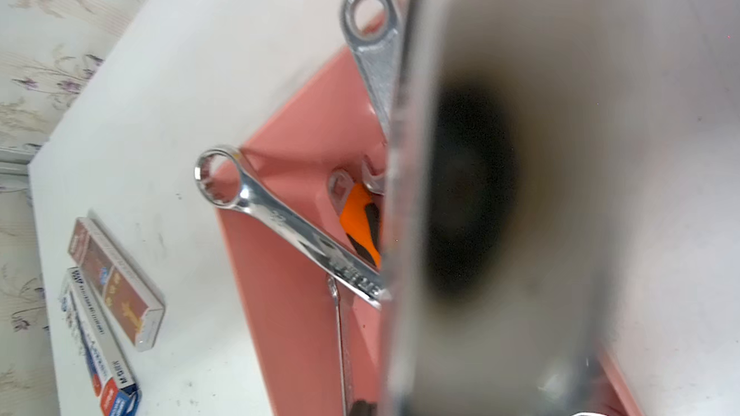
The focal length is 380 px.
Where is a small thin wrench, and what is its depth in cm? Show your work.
Position in the image: (253, 200)
Endpoints: (200, 155), (368, 302)
Size in the image = √((368 - 200)² + (302 - 155)²) = 223 px
Actual size ≈ 12.1 cm
Distance from the camera = focal length · actual size / size in the image = 380 · 12.1 / 223 = 20.6 cm
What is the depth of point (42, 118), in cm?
58.7
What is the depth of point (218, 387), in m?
0.339
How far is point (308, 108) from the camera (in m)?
0.212
